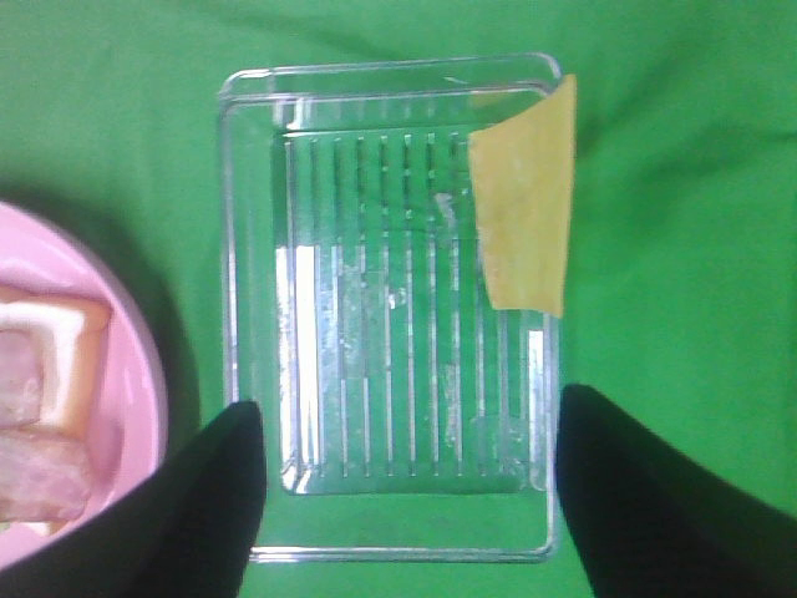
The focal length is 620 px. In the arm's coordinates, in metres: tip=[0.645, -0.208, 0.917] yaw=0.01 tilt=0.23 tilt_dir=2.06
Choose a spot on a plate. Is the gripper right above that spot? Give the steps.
Plate: pixel (42, 261)
Going straight down, the gripper lands at: (428, 283)
Gap right in the image ≈ -0.182 m
Gap up in the image ≈ 0.009 m
Image right, in the arm's axes = (cos(yaw), sin(yaw)) = (cos(0.01), sin(0.01)) = (1.000, 0.010)
Image up, in the arm's axes = (-sin(yaw), cos(yaw)) = (-0.010, 1.000)
Move = gap right × image right + gap up × image up = -0.182 × (1.000, 0.010) + 0.009 × (-0.010, 1.000) = (-0.182, 0.007) m
Goal = tip + move = (0.645, -0.208) + (-0.182, 0.007) = (0.463, -0.201) m
Distance to move = √((-0.182)² + 0.007²) = 0.182 m
Lined up (within 0.02 m)? 0.182 ≥ 0.02, so no
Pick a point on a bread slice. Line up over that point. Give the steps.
Bread slice: pixel (65, 324)
Going straight down, the gripper lands at: (428, 283)
Gap right in the image ≈ -0.162 m
Gap up in the image ≈ -0.017 m
Image right, in the arm's axes = (cos(yaw), sin(yaw)) = (cos(0.01), sin(0.01)) = (1.000, 0.010)
Image up, in the arm's axes = (-sin(yaw), cos(yaw)) = (-0.010, 1.000)
Move = gap right × image right + gap up × image up = -0.162 × (1.000, 0.010) + (-0.017) × (-0.010, 1.000) = (-0.162, -0.019) m
Goal = tip + move = (0.645, -0.208) + (-0.162, -0.019) = (0.483, -0.227) m
Distance to move = √((-0.162)² + (-0.019)²) = 0.163 m
Lined up already (within 0.02 m)? 0.163 ≥ 0.02, so no
